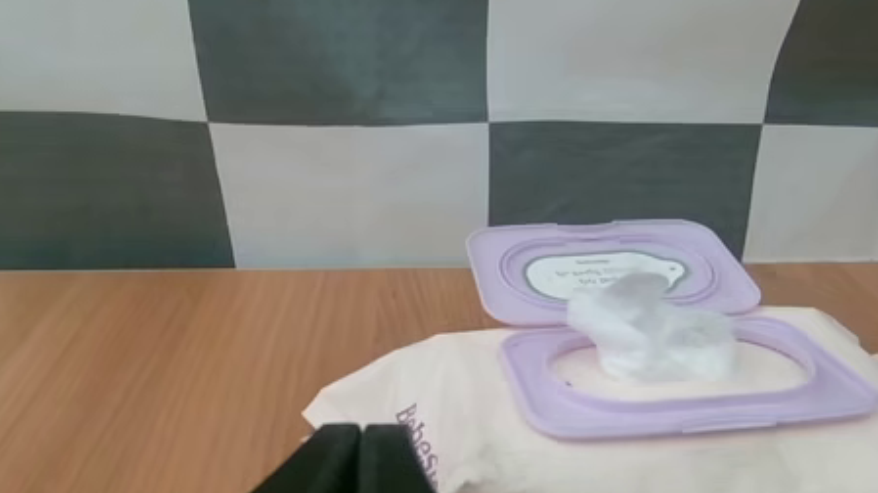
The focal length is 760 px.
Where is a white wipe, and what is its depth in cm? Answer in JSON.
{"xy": [650, 335], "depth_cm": 24.6}
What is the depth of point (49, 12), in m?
0.379
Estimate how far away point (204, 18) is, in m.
0.386
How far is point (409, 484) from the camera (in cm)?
10.3
